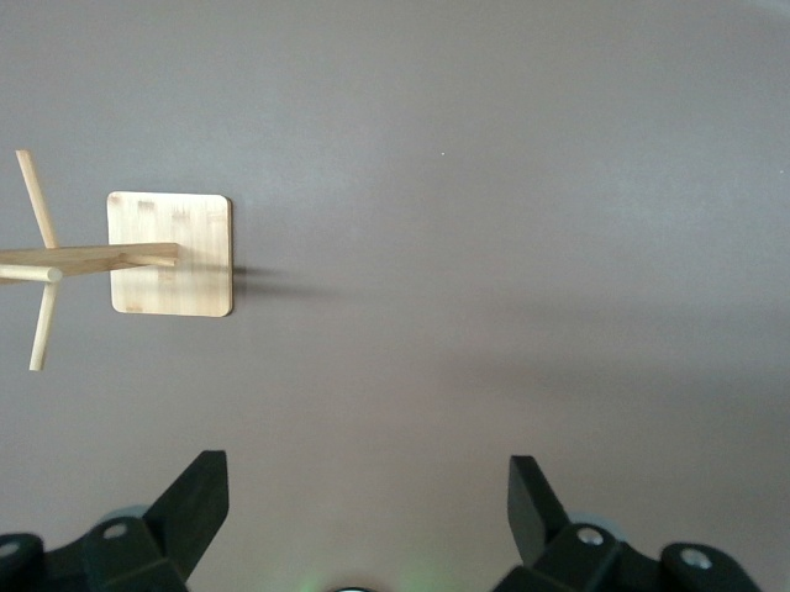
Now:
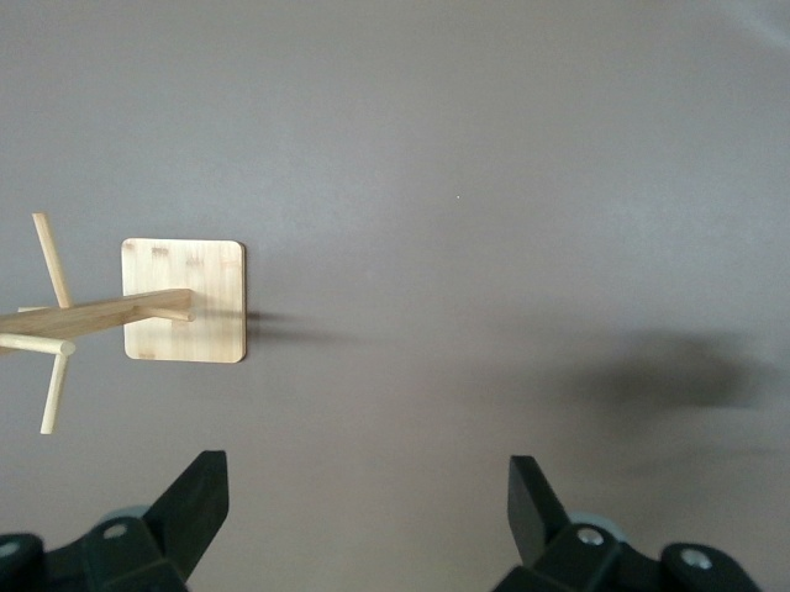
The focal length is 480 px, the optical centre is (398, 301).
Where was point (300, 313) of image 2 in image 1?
[286, 269]
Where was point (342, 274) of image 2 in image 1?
[328, 230]
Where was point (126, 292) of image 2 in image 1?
[112, 242]
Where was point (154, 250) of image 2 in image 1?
[140, 204]
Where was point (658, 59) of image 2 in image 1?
[643, 18]
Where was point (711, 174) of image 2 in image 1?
[691, 135]
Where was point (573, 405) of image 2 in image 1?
[552, 361]
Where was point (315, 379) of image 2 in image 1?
[301, 333]
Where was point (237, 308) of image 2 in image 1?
[224, 263]
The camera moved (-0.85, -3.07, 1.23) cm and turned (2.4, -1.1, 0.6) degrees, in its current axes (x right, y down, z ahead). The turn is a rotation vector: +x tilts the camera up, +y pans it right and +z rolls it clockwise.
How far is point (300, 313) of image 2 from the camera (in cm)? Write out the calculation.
Match in image 1: (286, 269)
Lens distortion: small
With the camera's turn undone = (286, 269) rotated by (-2.4, 1.1, -0.6) degrees = (296, 290)
Shift in y = 290 - 313 = -23 px
Pixels from centre = 290 - 301 = -11 px
Depth = (focal length * move down - pixels from centre * move ahead) / shift = (480 * (-3.07) - (-11) * 1.23) / (-23) = (-1473.6 - (-13.53)) / (-23) = -1460.07 / (-23) = 63.5 cm
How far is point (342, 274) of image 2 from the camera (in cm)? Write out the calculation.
Match in image 1: (328, 230)
Lens distortion: small
With the camera's turn undone = (328, 230) rotated by (-2.4, 1.1, -0.6) degrees = (337, 251)
Shift in y = 251 - 274 = -23 px
Pixels from centre = 251 - 301 = -50 px
Depth = (focal length * move down - pixels from centre * move ahead) / shift = (480 * (-3.07) - (-50) * 1.23) / (-23) = (-1473.6 - (-61.5)) / (-23) = -1412.1 / (-23) = 61.4 cm
